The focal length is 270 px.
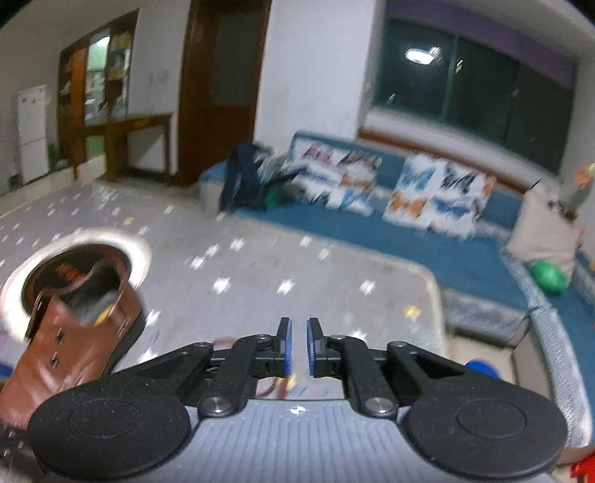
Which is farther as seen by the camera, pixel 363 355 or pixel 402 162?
pixel 402 162

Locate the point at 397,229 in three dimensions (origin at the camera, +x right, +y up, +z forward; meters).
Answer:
(0.553, 0.149, 1.467)

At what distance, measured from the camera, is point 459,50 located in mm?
1653

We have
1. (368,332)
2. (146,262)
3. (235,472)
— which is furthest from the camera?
(146,262)

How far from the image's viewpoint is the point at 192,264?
0.436m

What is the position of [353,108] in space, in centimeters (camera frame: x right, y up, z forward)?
(38.6, 103.5, 171.2)

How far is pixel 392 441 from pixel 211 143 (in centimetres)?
278.1

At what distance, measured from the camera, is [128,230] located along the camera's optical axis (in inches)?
19.56

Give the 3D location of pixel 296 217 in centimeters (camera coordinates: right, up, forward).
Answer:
(-0.6, 19.2, 139.3)

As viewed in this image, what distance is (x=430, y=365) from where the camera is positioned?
0.074 metres

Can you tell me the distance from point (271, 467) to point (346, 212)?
5.185ft

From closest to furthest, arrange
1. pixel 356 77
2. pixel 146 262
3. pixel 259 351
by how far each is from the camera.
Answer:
pixel 259 351 < pixel 146 262 < pixel 356 77

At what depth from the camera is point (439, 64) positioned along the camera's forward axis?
1796 mm

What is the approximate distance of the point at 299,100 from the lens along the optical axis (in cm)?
179.3

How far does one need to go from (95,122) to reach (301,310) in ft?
8.919

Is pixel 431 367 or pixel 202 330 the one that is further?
pixel 202 330

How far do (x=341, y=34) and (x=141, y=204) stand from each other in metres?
1.802

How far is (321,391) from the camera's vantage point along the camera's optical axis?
0.276 metres

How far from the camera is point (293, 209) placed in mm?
1474

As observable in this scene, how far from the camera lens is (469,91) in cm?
180.9

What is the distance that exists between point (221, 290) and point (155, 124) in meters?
2.421

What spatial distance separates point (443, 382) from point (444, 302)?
4.219ft

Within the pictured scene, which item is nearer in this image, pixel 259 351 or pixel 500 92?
pixel 259 351
